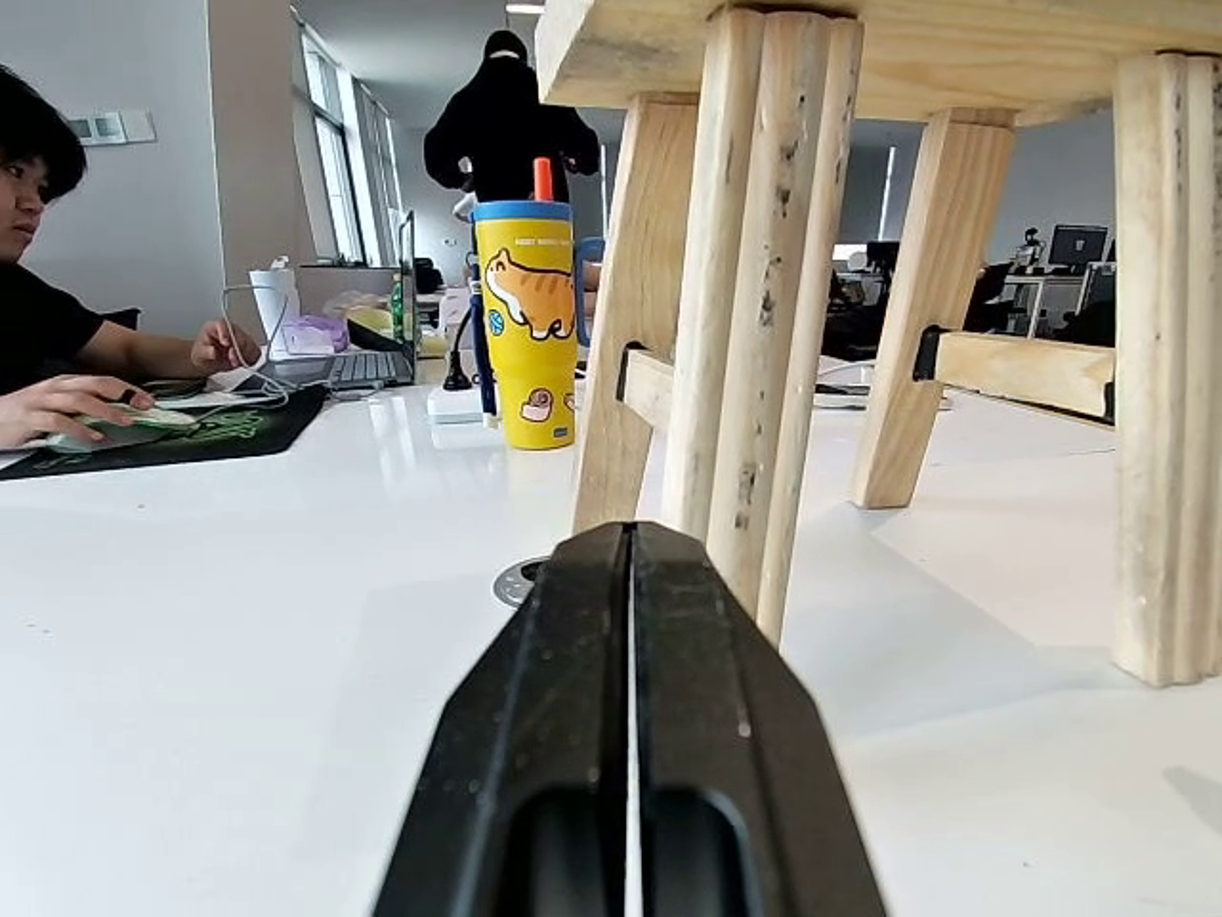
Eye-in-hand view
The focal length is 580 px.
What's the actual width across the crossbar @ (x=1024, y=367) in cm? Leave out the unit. 2.5
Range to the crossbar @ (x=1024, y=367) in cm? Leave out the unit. 24.4
